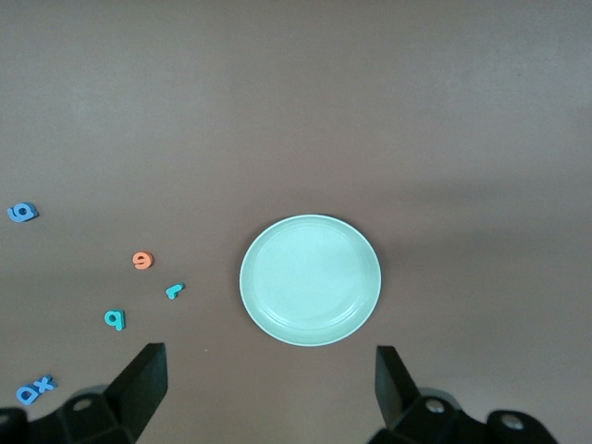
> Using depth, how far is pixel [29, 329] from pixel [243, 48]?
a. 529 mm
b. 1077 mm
a
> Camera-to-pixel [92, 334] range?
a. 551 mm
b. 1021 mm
a
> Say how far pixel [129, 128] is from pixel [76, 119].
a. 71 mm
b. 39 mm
a
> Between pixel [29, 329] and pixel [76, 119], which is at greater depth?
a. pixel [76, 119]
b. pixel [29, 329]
b
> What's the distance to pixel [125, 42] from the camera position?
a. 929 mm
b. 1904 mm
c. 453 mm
c
